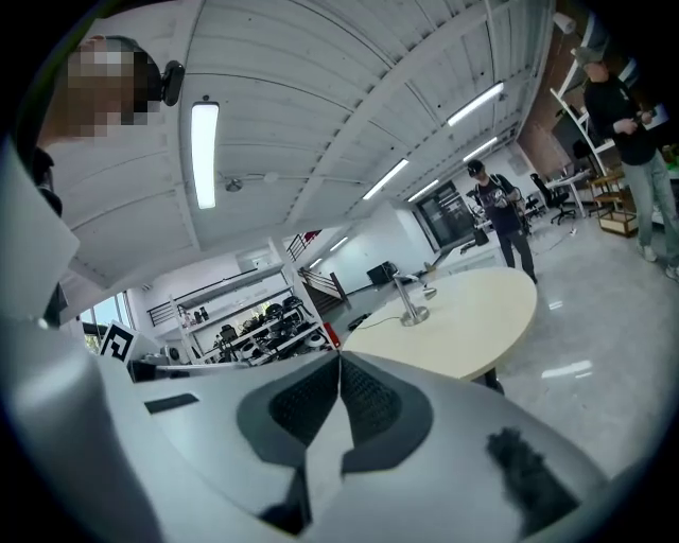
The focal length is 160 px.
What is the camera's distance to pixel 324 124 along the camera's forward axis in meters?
1.603

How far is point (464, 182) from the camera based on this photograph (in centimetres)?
417.5

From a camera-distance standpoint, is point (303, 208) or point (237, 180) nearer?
point (237, 180)

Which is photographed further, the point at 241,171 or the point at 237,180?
the point at 241,171

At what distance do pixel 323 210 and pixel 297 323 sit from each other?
9.342 feet

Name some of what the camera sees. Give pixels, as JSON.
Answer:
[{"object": "lamp", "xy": [411, 301]}]

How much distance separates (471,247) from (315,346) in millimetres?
2691

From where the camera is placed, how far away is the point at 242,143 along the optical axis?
1306 mm

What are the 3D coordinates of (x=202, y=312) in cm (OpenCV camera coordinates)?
(-210.5, 59.8, 190.3)

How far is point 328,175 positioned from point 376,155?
42.95 inches

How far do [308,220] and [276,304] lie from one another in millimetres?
2429

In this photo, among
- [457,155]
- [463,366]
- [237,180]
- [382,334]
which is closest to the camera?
[463,366]

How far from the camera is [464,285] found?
80.2cm

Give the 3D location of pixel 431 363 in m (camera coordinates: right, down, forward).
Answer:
(0.268, 0.275, 0.410)

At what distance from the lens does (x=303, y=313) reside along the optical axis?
8.673 feet

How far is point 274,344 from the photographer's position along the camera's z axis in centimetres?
229.9

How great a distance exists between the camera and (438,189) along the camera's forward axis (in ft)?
15.356

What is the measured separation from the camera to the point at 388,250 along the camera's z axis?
17.124 ft
